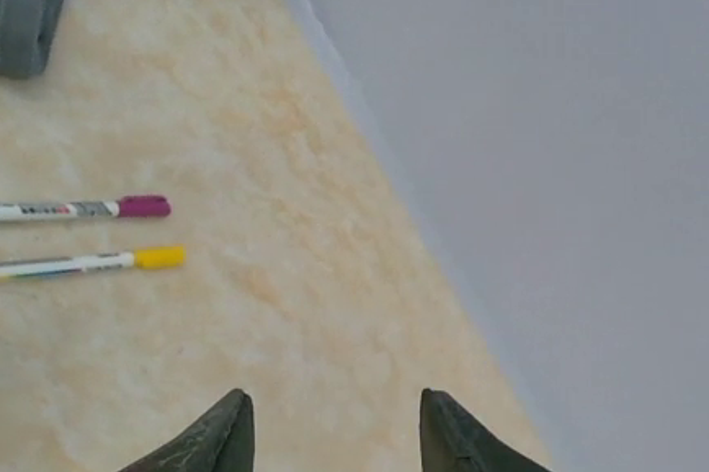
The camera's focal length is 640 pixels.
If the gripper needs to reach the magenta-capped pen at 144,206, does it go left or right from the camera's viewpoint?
left
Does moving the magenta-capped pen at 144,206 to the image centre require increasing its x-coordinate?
yes
